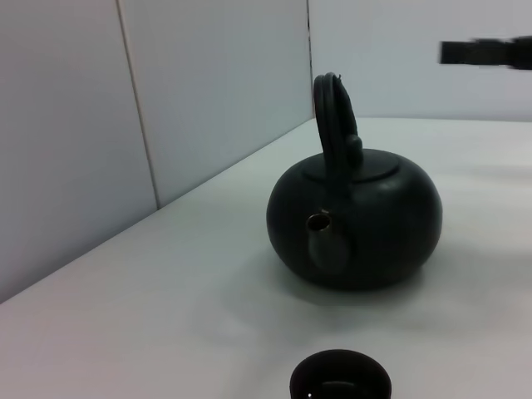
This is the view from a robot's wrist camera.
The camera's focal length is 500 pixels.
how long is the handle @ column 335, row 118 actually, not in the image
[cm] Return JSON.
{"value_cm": 7.8}
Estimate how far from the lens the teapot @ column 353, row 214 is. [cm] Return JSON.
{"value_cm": 33.9}
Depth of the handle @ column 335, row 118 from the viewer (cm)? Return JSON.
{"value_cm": 34.1}
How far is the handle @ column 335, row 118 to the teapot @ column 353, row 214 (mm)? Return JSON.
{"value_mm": 66}
